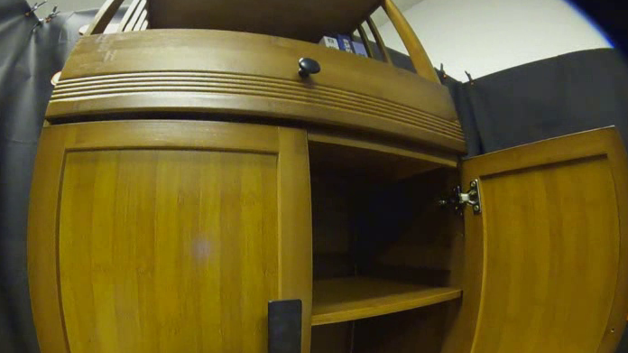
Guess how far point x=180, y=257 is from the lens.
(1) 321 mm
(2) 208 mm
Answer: 2
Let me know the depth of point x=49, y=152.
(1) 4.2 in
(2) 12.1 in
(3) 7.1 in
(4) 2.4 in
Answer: 3
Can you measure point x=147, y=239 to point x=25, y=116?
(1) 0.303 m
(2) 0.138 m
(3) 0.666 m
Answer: 3
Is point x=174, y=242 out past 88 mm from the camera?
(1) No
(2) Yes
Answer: 2
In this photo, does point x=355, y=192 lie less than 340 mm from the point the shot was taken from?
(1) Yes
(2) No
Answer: 2
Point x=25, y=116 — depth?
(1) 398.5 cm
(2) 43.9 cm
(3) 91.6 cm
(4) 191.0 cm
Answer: 2
